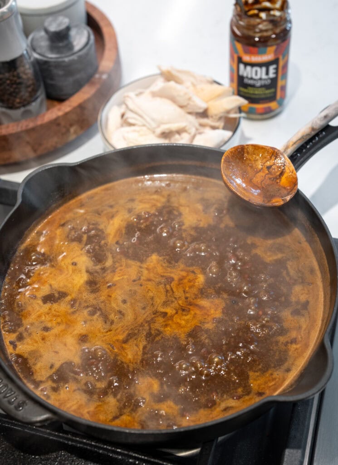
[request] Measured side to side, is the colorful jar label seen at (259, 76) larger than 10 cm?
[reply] no
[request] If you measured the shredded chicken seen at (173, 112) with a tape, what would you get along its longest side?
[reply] 15 cm
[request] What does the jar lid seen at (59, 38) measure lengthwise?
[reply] 7 cm
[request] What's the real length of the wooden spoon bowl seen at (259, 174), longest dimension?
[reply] 8 cm
